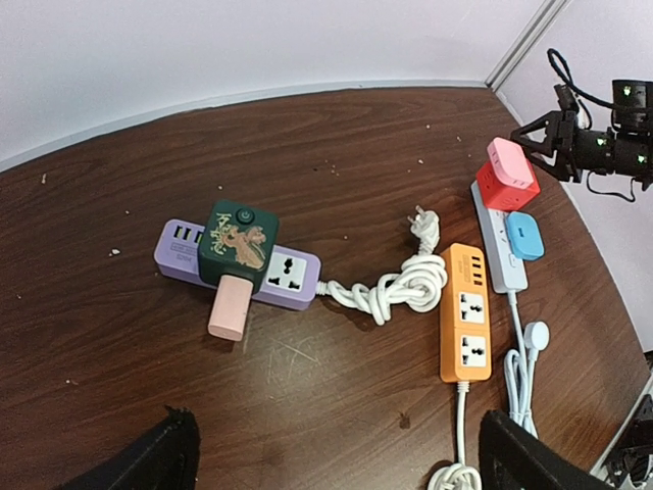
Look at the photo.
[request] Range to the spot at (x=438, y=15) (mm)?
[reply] Approx. 451 mm.
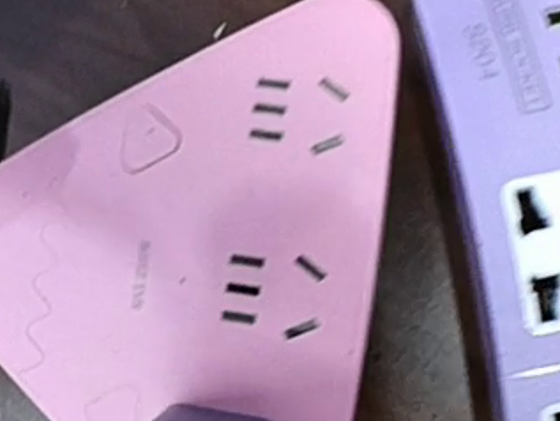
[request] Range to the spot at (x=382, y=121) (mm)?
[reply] Approx. 136 mm.
